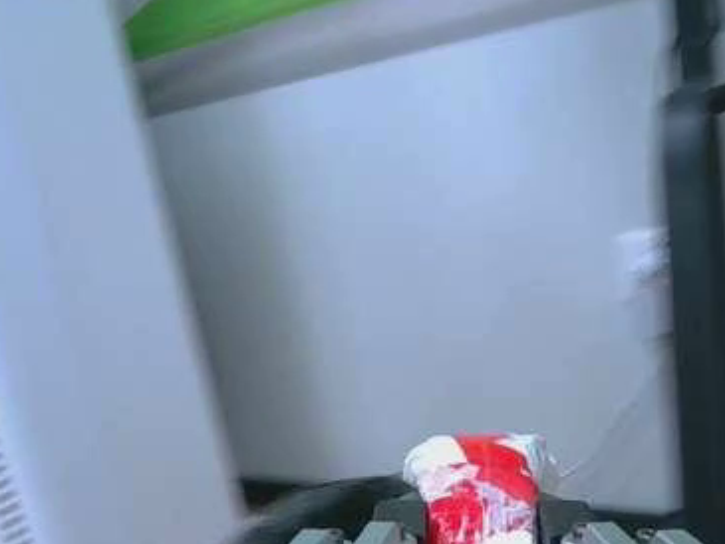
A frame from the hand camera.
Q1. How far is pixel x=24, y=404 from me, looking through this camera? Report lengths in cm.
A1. Around 69.7 cm

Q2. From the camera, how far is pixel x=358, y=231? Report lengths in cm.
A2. Around 100.7 cm

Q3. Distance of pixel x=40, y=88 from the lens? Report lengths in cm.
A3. Around 72.6 cm

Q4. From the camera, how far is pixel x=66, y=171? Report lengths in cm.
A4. Around 73.9 cm

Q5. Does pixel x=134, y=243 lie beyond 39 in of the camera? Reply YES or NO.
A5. NO

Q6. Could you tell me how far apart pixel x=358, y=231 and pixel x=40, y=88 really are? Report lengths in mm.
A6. Around 409 mm

